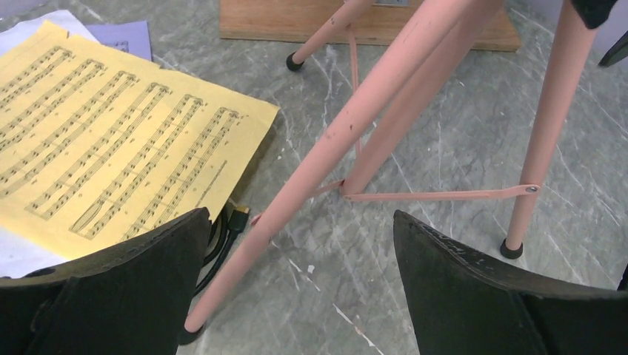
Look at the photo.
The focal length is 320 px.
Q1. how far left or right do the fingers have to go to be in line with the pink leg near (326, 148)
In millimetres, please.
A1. right 12 mm

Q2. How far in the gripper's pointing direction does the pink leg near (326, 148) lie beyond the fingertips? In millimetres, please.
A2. ~17 mm

